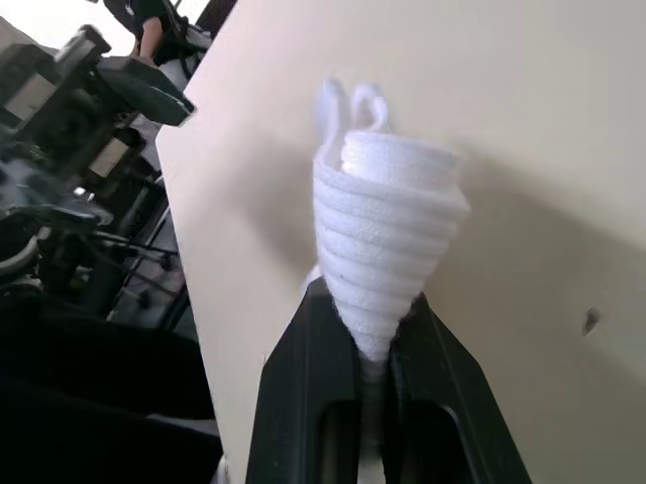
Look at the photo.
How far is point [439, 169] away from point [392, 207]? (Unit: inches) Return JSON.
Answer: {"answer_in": 0.5}
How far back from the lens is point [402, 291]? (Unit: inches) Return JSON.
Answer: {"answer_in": 2.6}
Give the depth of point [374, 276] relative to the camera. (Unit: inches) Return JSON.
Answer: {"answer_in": 2.5}
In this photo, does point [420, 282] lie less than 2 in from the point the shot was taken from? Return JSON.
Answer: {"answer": false}
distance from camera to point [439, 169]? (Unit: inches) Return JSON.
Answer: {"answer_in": 2.6}
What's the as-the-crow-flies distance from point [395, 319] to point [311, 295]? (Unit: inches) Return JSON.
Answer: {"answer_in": 0.6}
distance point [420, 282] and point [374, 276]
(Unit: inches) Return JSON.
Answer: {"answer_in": 0.3}
